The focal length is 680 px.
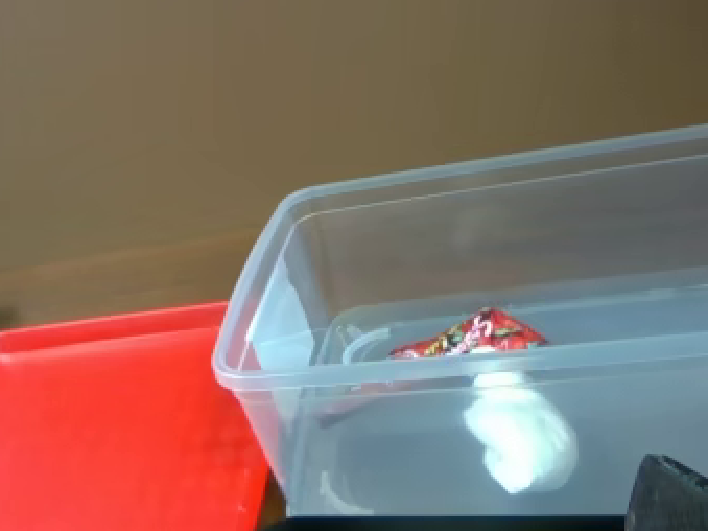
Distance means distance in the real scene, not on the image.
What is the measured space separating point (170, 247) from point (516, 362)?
1.538ft

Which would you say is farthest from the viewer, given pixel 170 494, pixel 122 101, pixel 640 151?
pixel 122 101

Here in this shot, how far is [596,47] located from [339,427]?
1.365ft

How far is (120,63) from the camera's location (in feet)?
1.874

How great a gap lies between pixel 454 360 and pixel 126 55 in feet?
1.497

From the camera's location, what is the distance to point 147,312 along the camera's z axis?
497 mm

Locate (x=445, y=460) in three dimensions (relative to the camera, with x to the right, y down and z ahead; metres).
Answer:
(0.034, 0.074, 0.264)

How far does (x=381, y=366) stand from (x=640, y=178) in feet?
0.715

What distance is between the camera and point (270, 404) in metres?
0.268

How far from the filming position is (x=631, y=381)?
0.758ft

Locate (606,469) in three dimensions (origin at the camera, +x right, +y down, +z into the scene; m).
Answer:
(0.089, 0.072, 0.251)

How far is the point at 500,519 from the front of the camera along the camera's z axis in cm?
25.0

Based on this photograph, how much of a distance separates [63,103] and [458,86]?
1.152ft

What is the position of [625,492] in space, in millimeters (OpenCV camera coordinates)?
(99, 83, 258)

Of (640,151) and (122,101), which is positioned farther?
(122,101)

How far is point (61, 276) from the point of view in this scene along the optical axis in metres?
0.634

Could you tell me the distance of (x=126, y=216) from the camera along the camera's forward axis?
2.113 feet

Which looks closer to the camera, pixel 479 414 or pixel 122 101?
pixel 479 414

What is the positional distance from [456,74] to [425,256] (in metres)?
0.214

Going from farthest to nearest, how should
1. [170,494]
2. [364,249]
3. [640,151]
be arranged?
1. [364,249]
2. [640,151]
3. [170,494]

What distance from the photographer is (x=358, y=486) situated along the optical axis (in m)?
0.284

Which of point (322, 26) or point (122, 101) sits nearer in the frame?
point (322, 26)

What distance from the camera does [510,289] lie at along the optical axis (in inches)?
16.81
